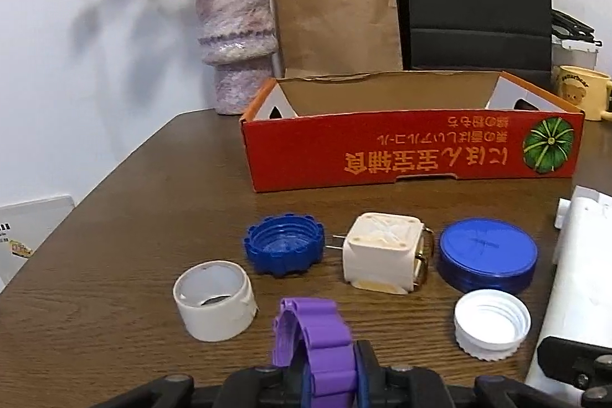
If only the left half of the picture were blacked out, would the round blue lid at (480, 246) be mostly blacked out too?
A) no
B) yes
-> A)
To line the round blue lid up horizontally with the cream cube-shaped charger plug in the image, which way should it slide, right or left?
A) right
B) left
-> B)
